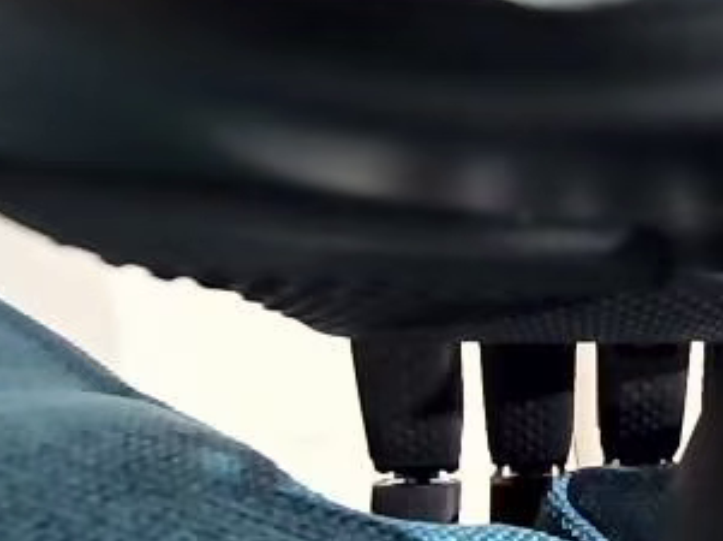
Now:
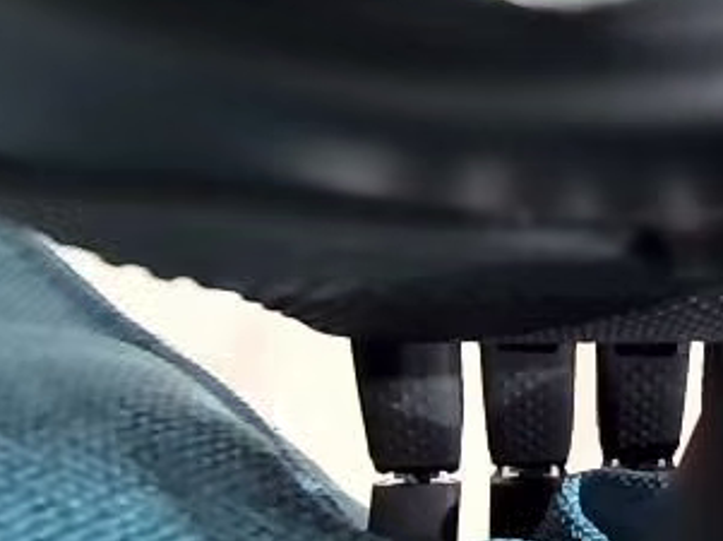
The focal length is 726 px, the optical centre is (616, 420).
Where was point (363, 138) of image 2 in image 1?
on the gripper
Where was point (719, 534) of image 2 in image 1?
on the gripper
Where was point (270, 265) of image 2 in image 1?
on the gripper
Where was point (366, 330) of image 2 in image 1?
on the gripper
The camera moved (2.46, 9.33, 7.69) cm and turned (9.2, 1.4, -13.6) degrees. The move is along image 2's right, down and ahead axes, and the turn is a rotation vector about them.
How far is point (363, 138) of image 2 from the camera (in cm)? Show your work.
Match in image 1: it moves with the camera, so can't triangulate
Depth: about 5.2 cm
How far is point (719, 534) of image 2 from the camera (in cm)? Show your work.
Match in image 1: it moves with the camera, so can't triangulate
Depth: about 6.9 cm
